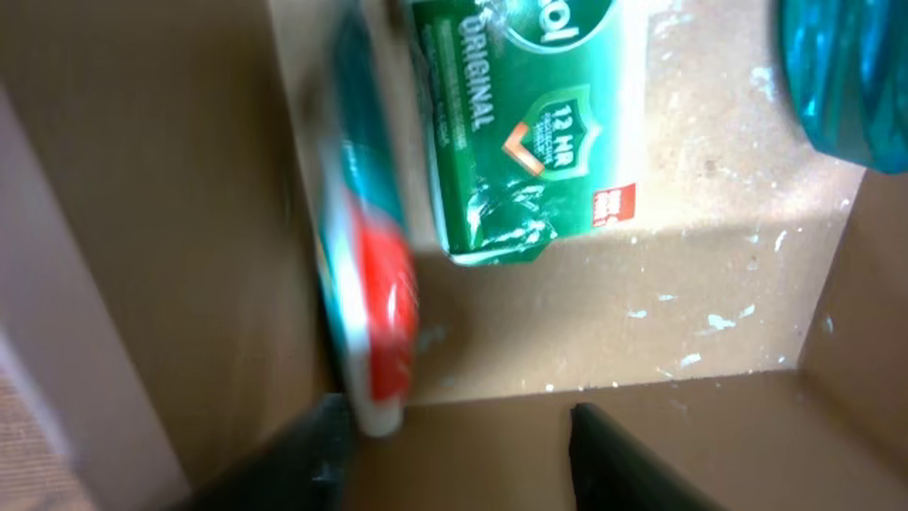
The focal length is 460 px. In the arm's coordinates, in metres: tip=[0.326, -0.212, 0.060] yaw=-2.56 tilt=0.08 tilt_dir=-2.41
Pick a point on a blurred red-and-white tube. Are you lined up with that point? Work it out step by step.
Blurred red-and-white tube: pixel (372, 284)
Going straight down, the gripper lands at: (437, 270)
Error right in the image: about -0.020 m
Error up in the image: about 0.008 m (measured parallel to the ground, though from here the point appears below the landing spot)
Image right, in the arm's axes = (cos(yaw), sin(yaw)) = (cos(-2.56), sin(-2.56)) = (-0.836, -0.549)
Image up, in the arm's axes = (-sin(yaw), cos(yaw)) = (0.549, -0.836)
Move = error right * image right + error up * image up = -0.020 * (-0.836, -0.549) + 0.008 * (0.549, -0.836) = (0.021, 0.004) m
Target = tip + move = (0.326, -0.212) + (0.021, 0.004) = (0.347, -0.208) m
Distance to move = sqrt(0.021^2 + 0.004^2) = 0.021 m
Lined up (within 0.02 m)? 0.021 >= 0.02, so no
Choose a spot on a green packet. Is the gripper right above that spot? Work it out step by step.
Green packet: pixel (518, 128)
Going straight down, the gripper lands at: (437, 270)
Error right in the image: about 0.017 m
Error up in the image: about 0.052 m
Image right, in the arm's axes = (cos(yaw), sin(yaw)) = (cos(-2.56), sin(-2.56)) = (-0.836, -0.549)
Image up, in the arm's axes = (-sin(yaw), cos(yaw)) = (0.549, -0.836)
Move = error right * image right + error up * image up = 0.017 * (-0.836, -0.549) + 0.052 * (0.549, -0.836) = (0.014, -0.053) m
Target = tip + move = (0.326, -0.212) + (0.014, -0.053) = (0.340, -0.265) m
Distance to move = sqrt(0.014^2 + (-0.053)^2) = 0.055 m
Lined up (within 0.02 m)? 0.055 >= 0.02, so no
